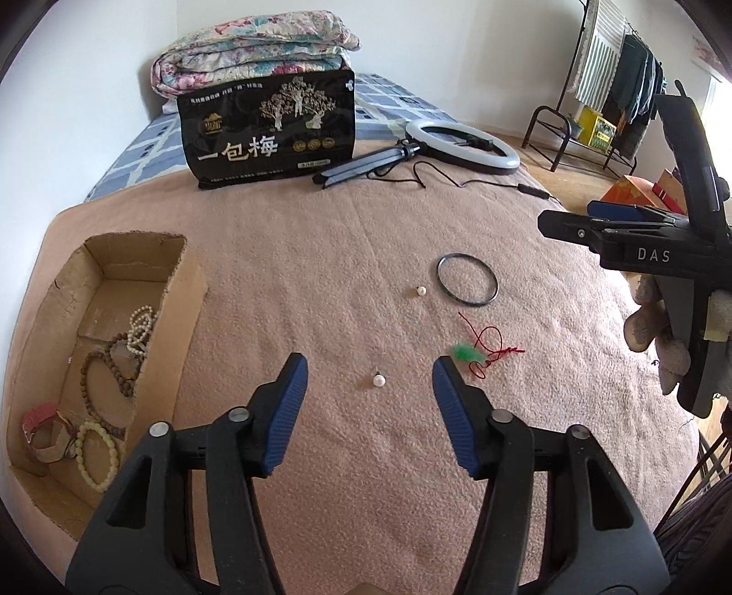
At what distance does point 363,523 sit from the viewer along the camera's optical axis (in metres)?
0.138

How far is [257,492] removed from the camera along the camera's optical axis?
0.142 m

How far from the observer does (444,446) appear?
177 mm

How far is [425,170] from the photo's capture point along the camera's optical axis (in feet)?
1.398

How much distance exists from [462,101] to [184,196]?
1.802 m

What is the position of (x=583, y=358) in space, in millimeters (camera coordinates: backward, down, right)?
(-231, 75, 233)

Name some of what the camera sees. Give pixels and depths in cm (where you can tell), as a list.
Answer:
- small pearl (421, 289): 26.2 cm
- pink blanket (348, 275): 26.9 cm
- cardboard box (179, 293): 17.9 cm
- green pendant (465, 353): 22.5 cm
- dark bangle (467, 279)

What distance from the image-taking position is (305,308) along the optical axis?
240 millimetres

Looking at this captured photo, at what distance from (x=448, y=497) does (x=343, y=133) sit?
1.354 feet

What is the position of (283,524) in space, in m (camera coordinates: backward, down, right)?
(-0.131, 0.155, -0.055)

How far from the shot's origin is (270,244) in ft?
0.934

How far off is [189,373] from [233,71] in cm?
98.3

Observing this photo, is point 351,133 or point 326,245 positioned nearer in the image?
point 326,245

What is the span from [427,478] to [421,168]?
428 mm

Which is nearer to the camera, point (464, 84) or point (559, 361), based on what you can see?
point (559, 361)

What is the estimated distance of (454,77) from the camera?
131.9cm

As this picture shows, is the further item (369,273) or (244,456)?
(369,273)

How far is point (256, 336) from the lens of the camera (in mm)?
218
